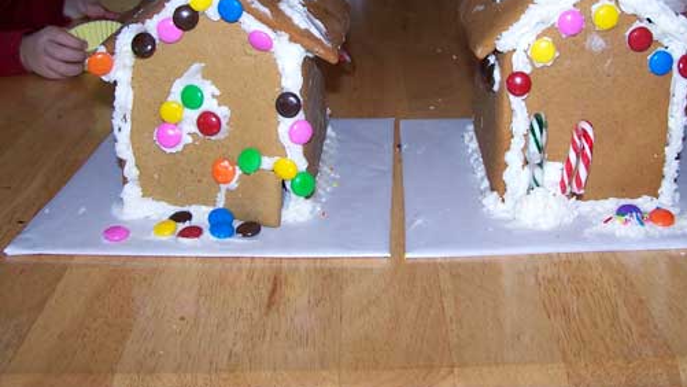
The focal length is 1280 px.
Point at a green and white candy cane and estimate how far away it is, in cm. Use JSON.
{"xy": [536, 150], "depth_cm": 71.7}
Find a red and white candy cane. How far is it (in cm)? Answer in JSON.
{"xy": [577, 159], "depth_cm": 71.9}
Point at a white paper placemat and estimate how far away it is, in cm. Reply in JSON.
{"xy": [488, 235], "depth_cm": 69.8}
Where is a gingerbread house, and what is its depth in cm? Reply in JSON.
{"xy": [575, 67], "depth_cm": 70.8}
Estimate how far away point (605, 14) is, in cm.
69.2
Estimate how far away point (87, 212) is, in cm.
72.4
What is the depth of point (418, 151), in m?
0.802
